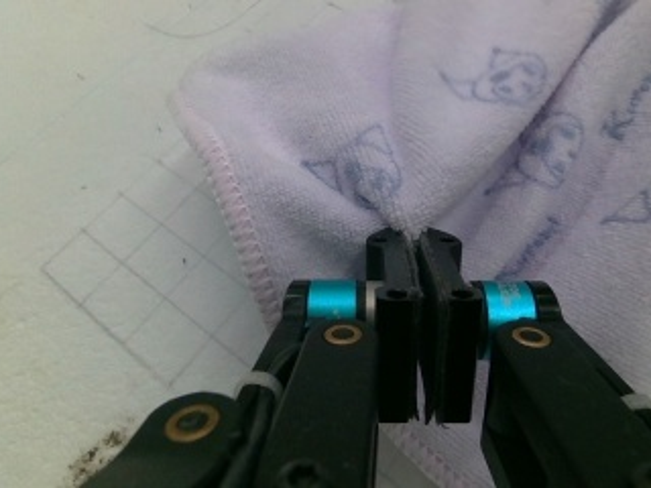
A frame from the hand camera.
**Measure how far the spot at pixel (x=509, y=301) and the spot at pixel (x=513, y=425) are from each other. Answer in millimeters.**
Approx. 22 mm

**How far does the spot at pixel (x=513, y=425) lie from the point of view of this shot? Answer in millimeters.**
Approx. 68 mm

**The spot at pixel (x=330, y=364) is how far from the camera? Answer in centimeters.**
Approx. 6.5 cm

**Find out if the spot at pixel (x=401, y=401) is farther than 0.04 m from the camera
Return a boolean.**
True

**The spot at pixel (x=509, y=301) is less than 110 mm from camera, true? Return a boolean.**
True

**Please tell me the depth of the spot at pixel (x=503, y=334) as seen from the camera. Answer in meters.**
Approx. 0.071 m

